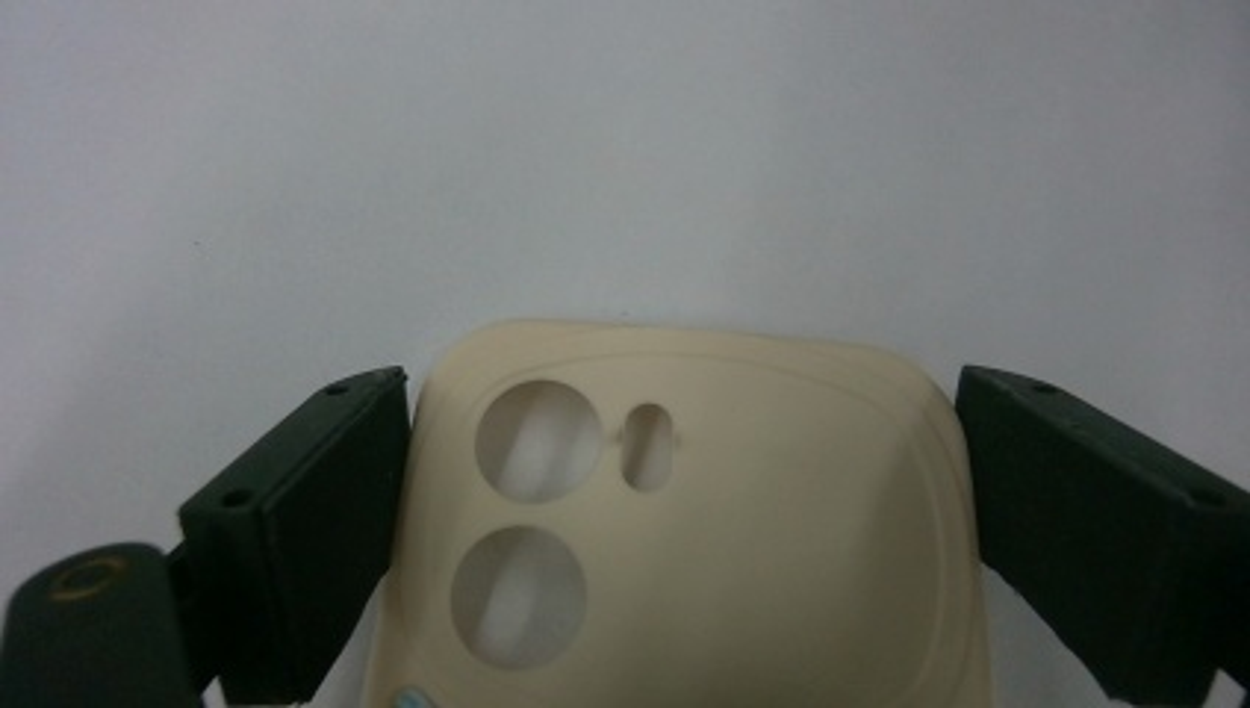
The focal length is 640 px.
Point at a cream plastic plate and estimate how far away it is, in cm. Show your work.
Pixel: (688, 538)
Edge pixels: (402, 514), (971, 514)
Span in the image = 971 - 402 = 569 px
Real span ~ 7.2 cm
Distance = focal length * real span / span in the image = 640 * 7.2 / 569 = 8.1 cm
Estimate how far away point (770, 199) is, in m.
0.113
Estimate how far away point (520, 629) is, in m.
0.082
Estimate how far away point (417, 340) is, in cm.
10.5
